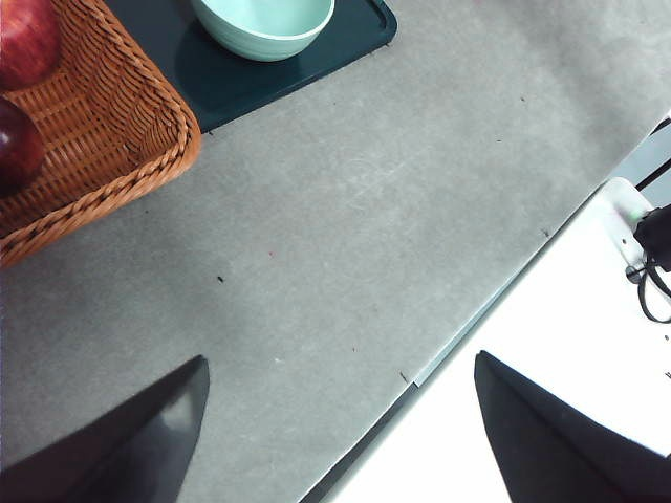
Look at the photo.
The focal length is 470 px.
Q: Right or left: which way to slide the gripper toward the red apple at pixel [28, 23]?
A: To reach the red apple at pixel [28, 23], the hand has to go left.
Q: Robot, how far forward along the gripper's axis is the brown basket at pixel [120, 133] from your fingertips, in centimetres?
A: The forward offset of the brown basket at pixel [120, 133] from the gripper's fingertips along the gripper's axis is 24.8 centimetres.
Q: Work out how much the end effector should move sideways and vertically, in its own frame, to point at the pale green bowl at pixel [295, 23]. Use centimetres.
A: In gripper coordinates, pointing the fingers straight at the pale green bowl at pixel [295, 23] calls for a shift of 4.4 centimetres to the left and 11.3 centimetres up.
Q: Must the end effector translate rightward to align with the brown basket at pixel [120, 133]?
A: No
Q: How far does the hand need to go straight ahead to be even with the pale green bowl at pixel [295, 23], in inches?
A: The along-axis distance from the fingertips to the pale green bowl at pixel [295, 23] works out to 14.5 inches.
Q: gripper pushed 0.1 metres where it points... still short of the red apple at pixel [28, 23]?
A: Yes
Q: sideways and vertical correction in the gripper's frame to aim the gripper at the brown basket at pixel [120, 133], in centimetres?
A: To line the gripper up with the brown basket at pixel [120, 133] in its own frame, it should move 16.2 centimetres to the left and 3.0 centimetres up.
